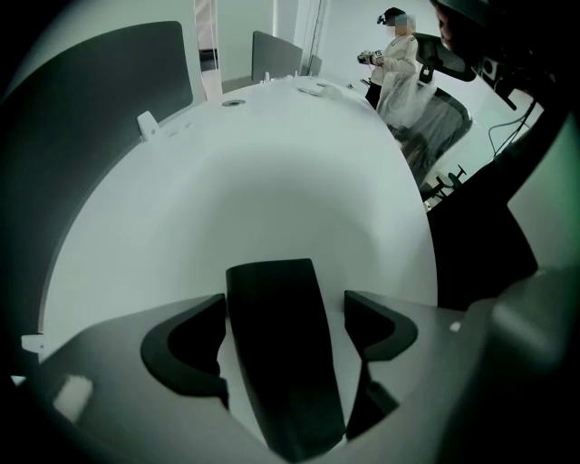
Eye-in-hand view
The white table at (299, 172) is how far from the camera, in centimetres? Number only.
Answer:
17
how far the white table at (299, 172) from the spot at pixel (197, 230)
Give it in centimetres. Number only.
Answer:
14
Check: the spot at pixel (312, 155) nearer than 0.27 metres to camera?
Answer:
yes
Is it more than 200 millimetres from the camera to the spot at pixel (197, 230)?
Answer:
no
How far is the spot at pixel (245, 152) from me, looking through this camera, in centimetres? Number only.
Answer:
18
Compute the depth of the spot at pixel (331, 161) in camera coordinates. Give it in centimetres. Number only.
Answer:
19
